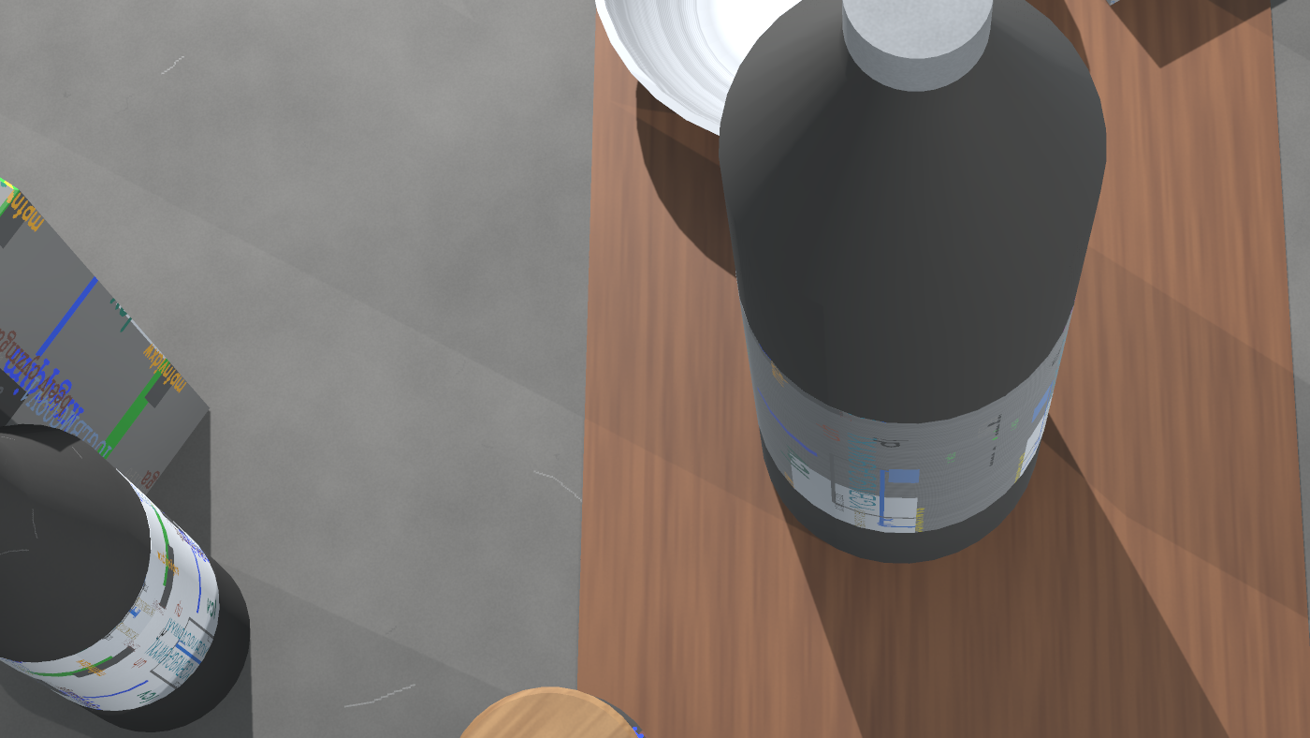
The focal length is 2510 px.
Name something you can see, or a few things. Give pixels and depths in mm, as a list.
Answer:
- bottle (908, 258): 543 mm

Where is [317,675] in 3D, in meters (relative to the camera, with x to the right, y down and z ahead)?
(-0.105, 0.096, 0.783)

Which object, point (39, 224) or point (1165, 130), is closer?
point (39, 224)

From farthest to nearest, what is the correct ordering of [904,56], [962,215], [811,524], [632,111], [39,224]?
[632,111] → [811,524] → [39,224] → [962,215] → [904,56]

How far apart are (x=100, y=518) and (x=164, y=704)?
121 mm

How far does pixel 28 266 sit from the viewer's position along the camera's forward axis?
2.150ft

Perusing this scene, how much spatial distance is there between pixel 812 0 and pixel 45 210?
1.186 ft

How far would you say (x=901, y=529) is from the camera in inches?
28.99

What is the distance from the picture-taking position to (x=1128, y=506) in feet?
2.552

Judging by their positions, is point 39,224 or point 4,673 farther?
point 4,673

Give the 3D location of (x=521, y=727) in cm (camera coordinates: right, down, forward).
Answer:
(-3.5, 9.5, 66.5)

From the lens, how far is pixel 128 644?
690 mm

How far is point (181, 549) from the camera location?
2.350 feet

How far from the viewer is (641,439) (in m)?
0.797

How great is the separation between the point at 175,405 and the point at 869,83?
1.130 ft

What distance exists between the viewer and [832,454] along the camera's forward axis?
0.677 m

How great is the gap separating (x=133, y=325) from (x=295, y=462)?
0.309 feet

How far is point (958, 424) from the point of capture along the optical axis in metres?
0.638
